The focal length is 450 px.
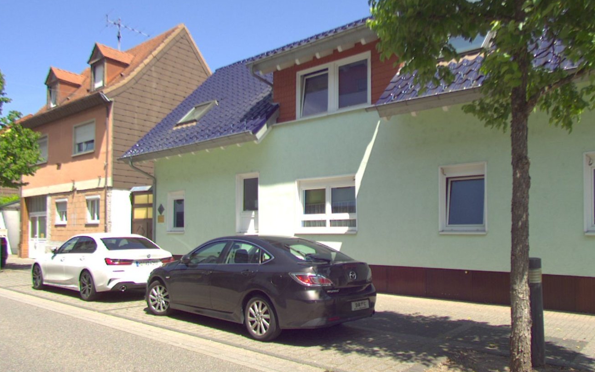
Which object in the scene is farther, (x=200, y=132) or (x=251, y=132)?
(x=200, y=132)

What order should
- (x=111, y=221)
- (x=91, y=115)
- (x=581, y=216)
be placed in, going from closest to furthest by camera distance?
(x=581, y=216) < (x=111, y=221) < (x=91, y=115)

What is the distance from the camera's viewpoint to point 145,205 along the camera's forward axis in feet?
62.5

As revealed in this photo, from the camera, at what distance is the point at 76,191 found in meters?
21.0

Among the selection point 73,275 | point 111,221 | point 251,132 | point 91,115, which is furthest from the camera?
point 91,115

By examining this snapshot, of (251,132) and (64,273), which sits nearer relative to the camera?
(64,273)

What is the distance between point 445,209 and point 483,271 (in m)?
1.52

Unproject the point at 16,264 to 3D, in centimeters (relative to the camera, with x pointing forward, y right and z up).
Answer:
(2149, -1313, -358)

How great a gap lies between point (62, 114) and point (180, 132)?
926 centimetres

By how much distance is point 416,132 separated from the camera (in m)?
10.2

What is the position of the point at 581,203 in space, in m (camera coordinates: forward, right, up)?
(7.91, 5.08, -0.30)

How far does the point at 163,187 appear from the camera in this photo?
54.1 ft

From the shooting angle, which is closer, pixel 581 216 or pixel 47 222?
pixel 581 216

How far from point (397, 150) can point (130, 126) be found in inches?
532

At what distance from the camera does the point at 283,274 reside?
592cm

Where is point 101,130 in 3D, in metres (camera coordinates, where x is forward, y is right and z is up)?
(19.75, -8.27, 2.26)

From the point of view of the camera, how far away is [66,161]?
21.9m

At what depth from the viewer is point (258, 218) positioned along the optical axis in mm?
13451

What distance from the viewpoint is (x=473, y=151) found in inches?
364

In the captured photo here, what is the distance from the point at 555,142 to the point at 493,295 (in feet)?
10.1

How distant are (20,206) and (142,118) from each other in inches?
409

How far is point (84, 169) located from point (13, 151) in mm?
4097

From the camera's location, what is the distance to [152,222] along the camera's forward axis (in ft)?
54.6
